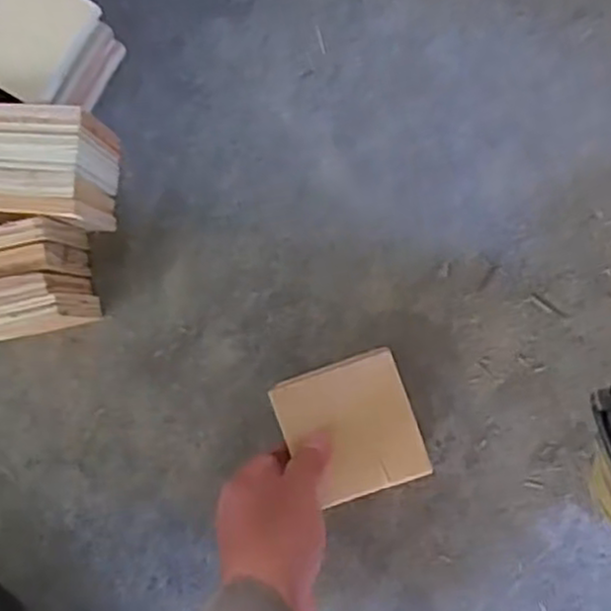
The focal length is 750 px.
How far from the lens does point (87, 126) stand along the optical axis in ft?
1.889

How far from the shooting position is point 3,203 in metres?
0.556

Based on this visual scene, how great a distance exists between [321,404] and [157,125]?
0.287 m

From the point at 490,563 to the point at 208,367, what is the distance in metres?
0.274

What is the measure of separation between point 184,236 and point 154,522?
0.242 metres

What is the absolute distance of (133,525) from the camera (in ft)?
2.048

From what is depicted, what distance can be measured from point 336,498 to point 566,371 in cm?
21.4

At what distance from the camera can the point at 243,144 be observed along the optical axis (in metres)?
0.627

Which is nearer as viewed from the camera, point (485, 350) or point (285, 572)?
point (285, 572)

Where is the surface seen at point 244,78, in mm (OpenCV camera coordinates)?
(-52, -192, 633)

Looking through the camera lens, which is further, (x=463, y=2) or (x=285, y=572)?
(x=463, y=2)

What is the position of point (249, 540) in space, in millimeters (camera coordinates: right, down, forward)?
(-33, 139, 440)

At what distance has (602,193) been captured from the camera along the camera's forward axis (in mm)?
597

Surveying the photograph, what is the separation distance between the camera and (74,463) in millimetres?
630

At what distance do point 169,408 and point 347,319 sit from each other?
0.166 m

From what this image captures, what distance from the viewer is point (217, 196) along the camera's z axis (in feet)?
2.058

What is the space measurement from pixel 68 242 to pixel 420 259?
285mm

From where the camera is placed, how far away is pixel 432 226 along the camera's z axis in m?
0.609

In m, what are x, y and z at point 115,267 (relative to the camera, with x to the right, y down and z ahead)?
(-0.164, -0.033, 0.639)

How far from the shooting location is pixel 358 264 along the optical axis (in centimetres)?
61.3
